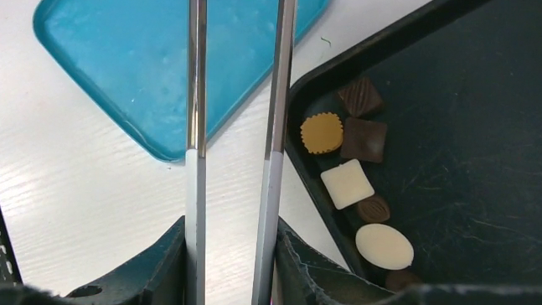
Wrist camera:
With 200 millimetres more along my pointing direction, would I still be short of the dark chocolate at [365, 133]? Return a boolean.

false

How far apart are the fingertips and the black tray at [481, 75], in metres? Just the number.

0.213

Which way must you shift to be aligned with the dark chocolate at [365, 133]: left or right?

right

